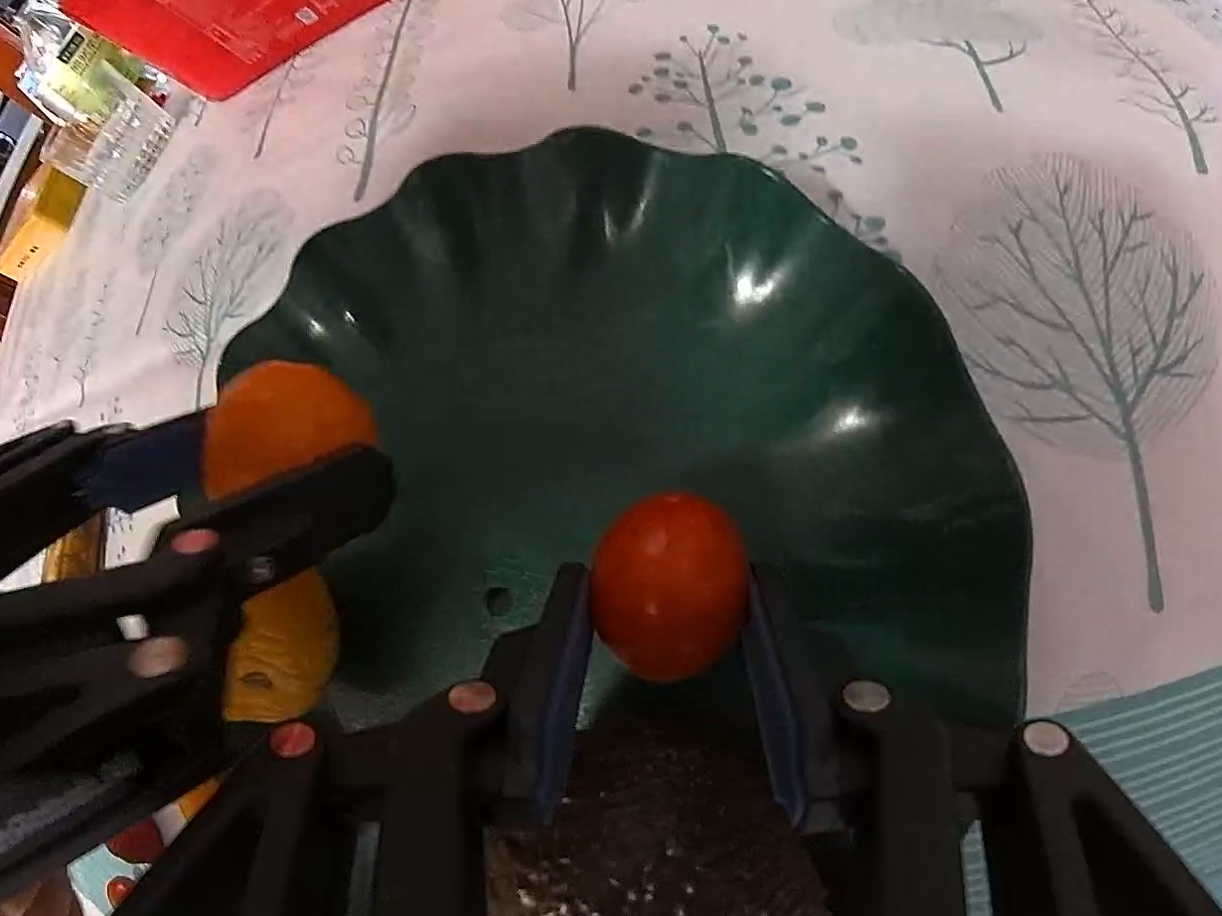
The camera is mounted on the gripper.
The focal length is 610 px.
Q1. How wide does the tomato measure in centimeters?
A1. 3.0

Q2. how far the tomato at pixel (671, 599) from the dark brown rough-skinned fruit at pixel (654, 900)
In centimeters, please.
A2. 5.4

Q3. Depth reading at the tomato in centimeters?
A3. 10.5

